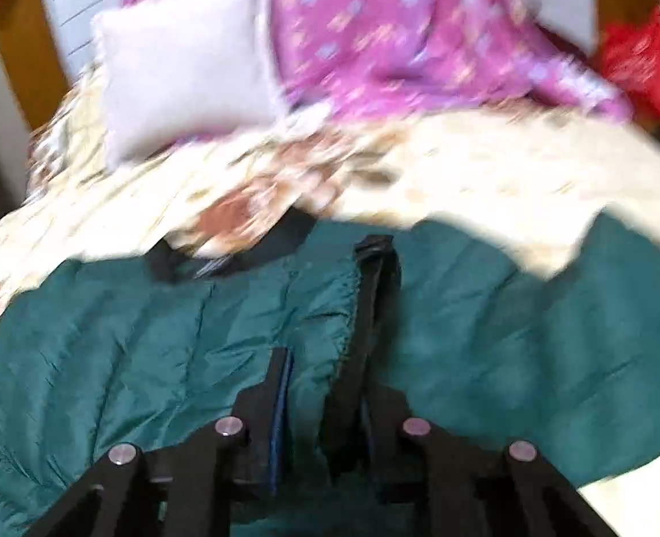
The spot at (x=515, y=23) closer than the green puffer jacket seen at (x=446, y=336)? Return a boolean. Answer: false
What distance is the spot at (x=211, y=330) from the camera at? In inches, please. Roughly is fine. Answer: 8 inches
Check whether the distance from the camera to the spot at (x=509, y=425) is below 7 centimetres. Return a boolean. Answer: false
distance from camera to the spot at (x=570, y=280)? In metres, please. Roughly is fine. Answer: 0.17 metres
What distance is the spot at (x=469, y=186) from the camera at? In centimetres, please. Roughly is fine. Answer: 36 centimetres
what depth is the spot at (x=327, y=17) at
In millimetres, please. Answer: 668 millimetres
